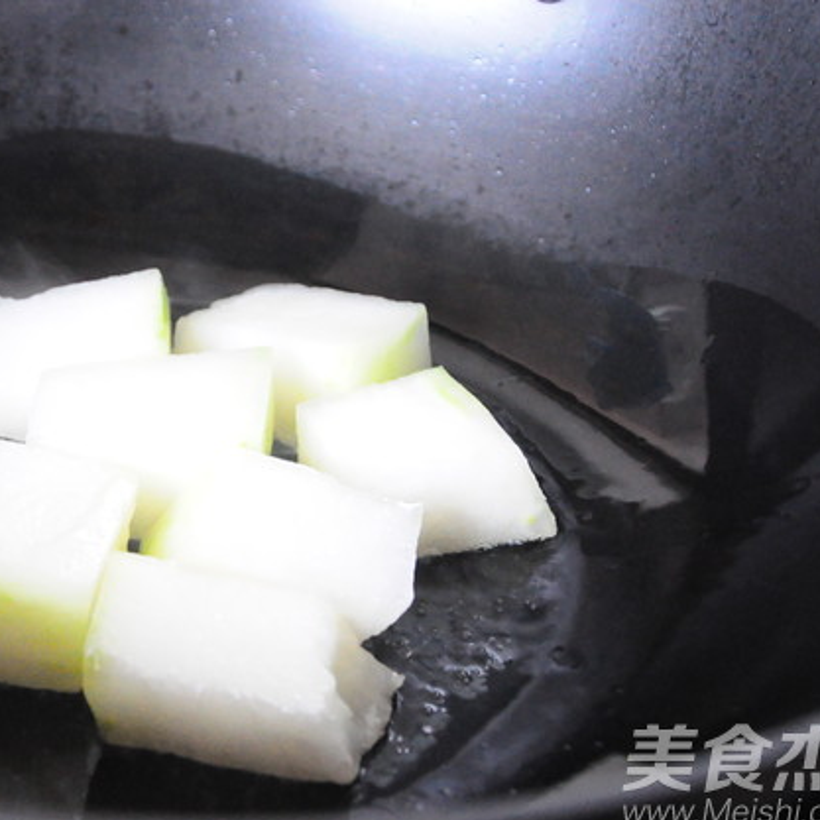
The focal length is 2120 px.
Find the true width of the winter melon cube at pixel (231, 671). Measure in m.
Roughly 0.027 m.
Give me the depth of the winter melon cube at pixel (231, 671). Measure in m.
Roughly 0.317 m.
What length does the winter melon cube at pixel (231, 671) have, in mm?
Roughly 46 mm.
